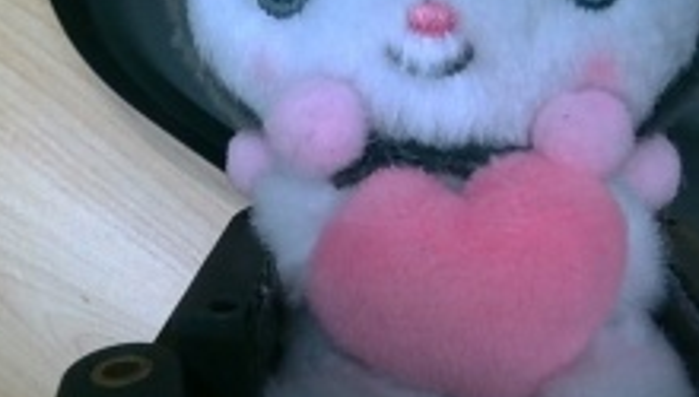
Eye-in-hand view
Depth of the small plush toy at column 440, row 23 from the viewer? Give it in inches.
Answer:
~2.5 inches.
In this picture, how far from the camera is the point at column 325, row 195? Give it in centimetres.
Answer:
~7.2 centimetres.
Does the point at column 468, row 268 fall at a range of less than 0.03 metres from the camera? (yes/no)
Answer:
No.
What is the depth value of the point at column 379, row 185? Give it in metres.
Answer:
~0.066 metres.
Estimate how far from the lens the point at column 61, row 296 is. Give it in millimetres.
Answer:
~278 millimetres.
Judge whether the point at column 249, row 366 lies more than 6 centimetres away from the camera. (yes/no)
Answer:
Yes.
